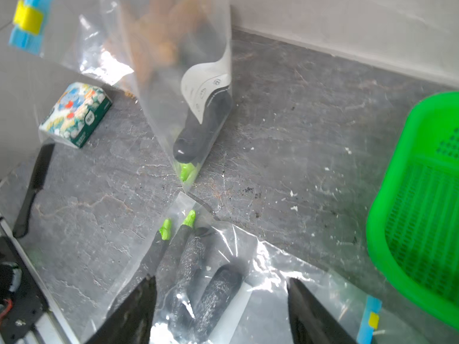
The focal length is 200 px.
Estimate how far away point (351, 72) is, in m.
0.426
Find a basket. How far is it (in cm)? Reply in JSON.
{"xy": [449, 194], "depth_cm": 29.4}
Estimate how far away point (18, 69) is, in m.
0.480
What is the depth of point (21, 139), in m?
0.540
